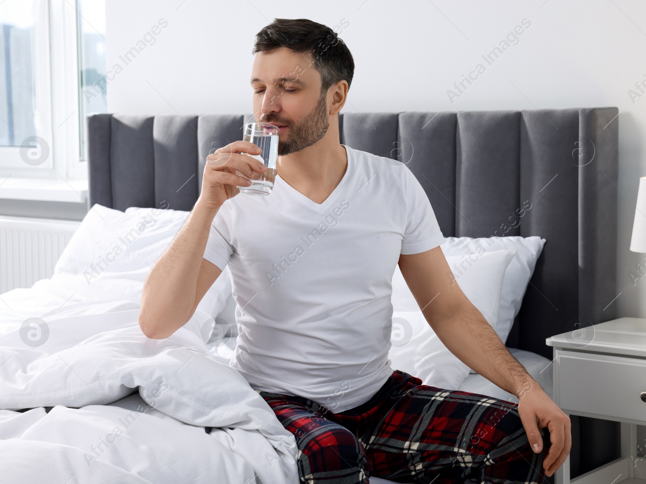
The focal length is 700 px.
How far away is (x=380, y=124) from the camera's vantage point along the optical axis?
2.20m

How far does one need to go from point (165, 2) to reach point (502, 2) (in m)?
1.35

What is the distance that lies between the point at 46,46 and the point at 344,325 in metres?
2.63

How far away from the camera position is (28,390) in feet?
3.81

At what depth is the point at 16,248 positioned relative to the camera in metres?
3.05

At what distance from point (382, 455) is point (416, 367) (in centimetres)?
46

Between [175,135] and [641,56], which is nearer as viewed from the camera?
[641,56]

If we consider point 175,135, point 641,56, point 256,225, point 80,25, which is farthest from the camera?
point 80,25

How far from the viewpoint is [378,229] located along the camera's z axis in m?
1.36

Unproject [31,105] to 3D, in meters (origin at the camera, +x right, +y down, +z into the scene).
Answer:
(-1.43, -0.67, 3.42)

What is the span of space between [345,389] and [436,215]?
958mm

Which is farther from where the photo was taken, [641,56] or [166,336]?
[641,56]

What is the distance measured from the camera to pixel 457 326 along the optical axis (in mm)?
1372

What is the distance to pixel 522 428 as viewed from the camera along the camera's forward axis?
46.0 inches

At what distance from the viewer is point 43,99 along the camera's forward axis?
11.0 ft

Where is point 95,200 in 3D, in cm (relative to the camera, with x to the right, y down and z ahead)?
(-91, -17, 278)

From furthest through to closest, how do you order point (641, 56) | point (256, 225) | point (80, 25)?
1. point (80, 25)
2. point (641, 56)
3. point (256, 225)

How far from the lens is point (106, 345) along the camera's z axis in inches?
48.8

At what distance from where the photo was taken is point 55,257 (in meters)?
2.97

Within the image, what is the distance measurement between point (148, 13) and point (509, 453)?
2.30 metres

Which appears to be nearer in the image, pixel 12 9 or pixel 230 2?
pixel 230 2

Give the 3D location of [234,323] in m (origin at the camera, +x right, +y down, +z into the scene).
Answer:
(-0.27, 0.25, 2.14)

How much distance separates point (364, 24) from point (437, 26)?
256mm
